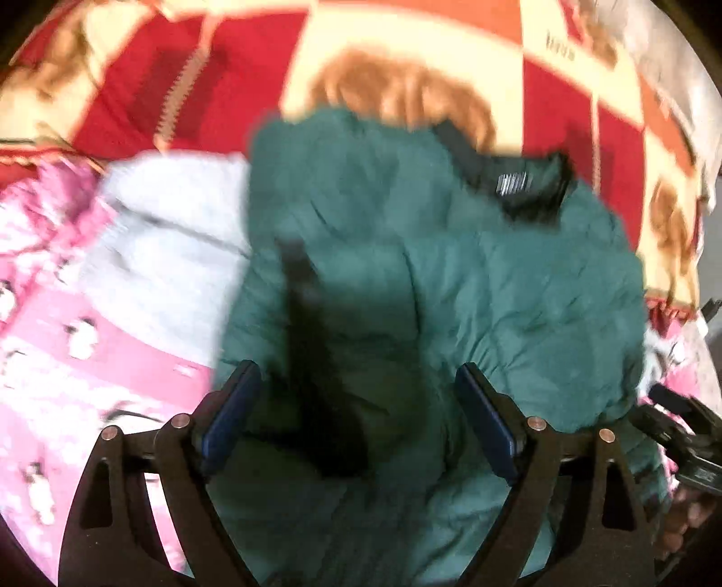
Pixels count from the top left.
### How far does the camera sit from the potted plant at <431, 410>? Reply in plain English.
I can't spot any potted plant.

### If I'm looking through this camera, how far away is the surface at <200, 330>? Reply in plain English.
Roughly 168 millimeters from the viewpoint.

